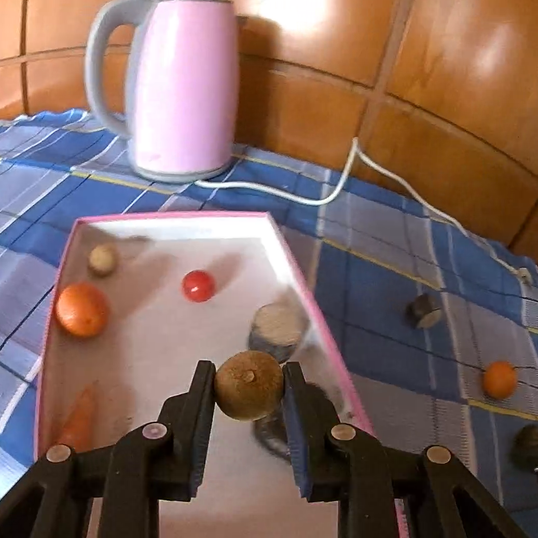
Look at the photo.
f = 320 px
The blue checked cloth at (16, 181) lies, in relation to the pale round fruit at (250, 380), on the left side of it in the image.
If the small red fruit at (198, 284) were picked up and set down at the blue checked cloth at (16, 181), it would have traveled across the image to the left.
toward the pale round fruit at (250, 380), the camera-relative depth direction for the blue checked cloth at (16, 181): closer
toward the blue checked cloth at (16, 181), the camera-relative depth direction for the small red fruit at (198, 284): farther
